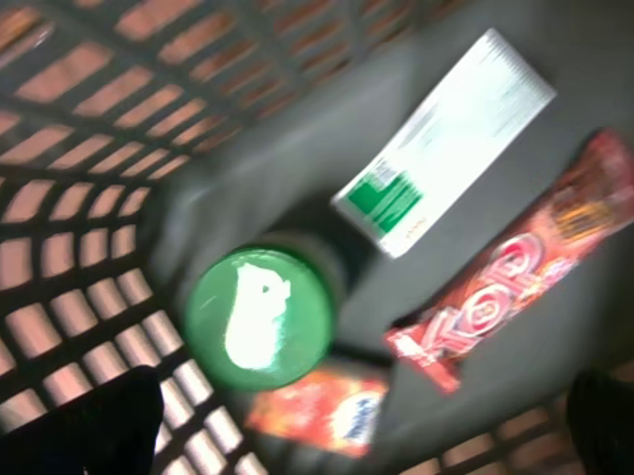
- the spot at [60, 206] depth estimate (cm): 20.8
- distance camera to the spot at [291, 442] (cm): 28.5
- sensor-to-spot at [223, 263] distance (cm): 18.9
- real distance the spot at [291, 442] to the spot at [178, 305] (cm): 11.6
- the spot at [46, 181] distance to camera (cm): 19.0
